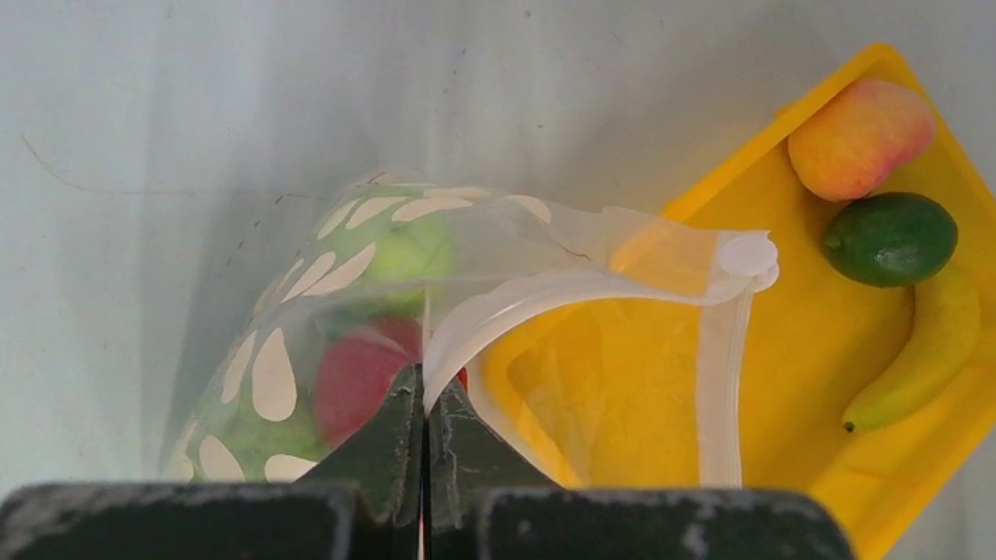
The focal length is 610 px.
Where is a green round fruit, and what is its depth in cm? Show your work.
Position in the image: (892, 234)
Edge pixels: (890, 194), (890, 286)
Size in the image = 286 - 194 = 92 px
Real size ≈ 6.2 cm
Depth = focal length * real size / size in the image = 610 * 6.2 / 92 = 41.1 cm
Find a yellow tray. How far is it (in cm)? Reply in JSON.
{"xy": [829, 328], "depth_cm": 44.1}
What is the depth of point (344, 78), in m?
0.376
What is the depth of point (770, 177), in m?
0.441
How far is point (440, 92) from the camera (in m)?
0.391
